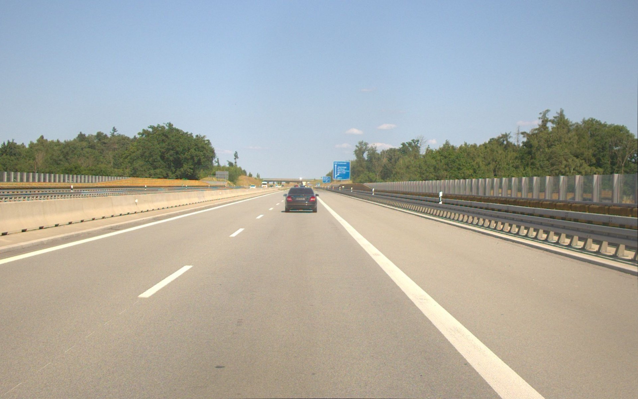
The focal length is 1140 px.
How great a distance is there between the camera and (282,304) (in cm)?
1450

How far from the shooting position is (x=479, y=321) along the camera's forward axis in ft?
41.6

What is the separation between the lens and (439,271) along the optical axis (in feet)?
64.5

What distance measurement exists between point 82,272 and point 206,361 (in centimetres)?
995

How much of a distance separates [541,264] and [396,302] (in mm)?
7469

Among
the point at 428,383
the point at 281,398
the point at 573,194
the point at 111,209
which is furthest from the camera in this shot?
the point at 111,209

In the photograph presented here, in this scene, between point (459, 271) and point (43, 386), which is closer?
point (43, 386)

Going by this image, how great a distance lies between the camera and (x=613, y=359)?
32.9 feet

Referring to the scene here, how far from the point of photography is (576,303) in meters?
14.7

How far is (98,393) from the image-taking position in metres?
8.40

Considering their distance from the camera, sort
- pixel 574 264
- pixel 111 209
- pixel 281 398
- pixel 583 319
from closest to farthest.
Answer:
pixel 281 398 → pixel 583 319 → pixel 574 264 → pixel 111 209

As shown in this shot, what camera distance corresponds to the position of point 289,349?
10.7 metres

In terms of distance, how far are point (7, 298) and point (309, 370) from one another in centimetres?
708

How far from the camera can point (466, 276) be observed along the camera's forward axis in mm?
18805

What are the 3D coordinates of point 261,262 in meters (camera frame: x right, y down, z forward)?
(-1.08, 1.29, 21.96)

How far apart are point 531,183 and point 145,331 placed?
29.8m

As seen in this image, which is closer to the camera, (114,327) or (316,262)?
(114,327)

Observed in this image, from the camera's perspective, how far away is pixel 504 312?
1364 centimetres

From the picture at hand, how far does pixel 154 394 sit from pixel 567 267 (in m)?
13.3

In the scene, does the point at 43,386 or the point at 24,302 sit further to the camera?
the point at 24,302

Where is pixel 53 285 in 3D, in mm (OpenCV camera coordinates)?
(-3969, 1349, 17126)

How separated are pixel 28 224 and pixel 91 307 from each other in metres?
17.2

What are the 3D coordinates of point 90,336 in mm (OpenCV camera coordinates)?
(-2285, 1419, 11504)
